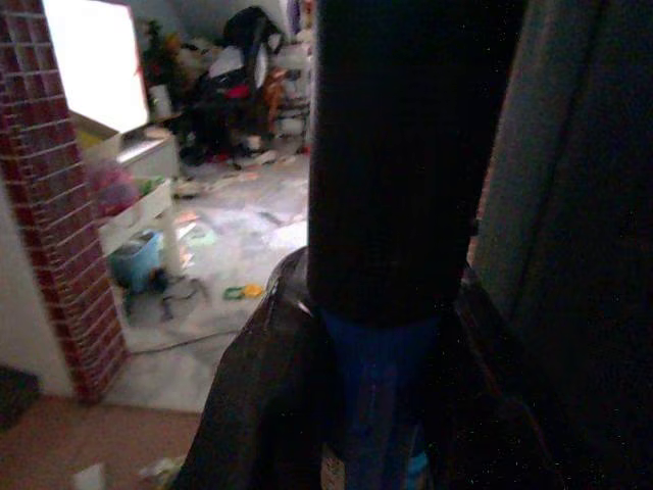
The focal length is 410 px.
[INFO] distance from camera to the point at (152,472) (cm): 89
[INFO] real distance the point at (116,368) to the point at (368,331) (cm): 125
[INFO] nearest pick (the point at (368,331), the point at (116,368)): point at (368,331)
